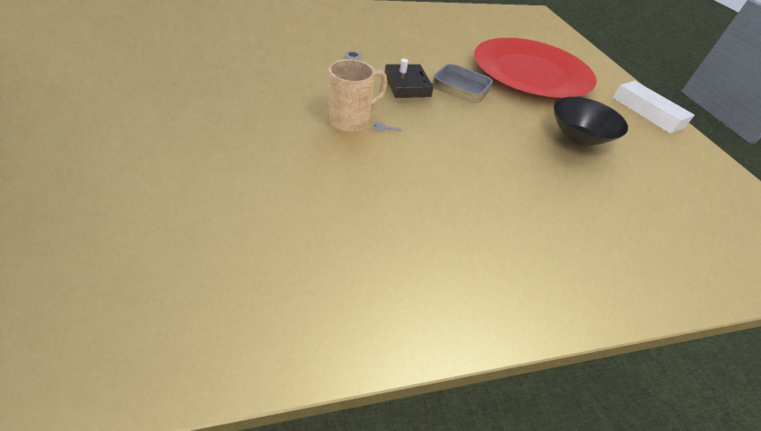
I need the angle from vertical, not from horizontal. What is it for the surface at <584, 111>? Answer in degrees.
41°
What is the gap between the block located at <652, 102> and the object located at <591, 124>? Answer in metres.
0.125 m
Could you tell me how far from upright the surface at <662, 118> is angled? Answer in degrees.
0°
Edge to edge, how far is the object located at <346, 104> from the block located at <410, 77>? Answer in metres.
0.050 m
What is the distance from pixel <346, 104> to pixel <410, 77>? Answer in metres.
0.197 m
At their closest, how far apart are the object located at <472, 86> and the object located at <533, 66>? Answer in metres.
0.012 m
